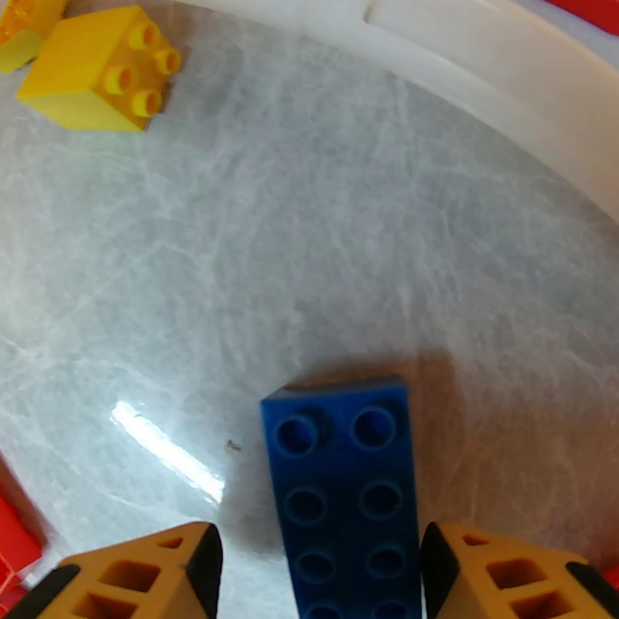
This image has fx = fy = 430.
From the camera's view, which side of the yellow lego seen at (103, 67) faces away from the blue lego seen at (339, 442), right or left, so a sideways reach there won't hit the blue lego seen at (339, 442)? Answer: Left.
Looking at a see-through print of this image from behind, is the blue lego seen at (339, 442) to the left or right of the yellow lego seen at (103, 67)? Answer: Left.
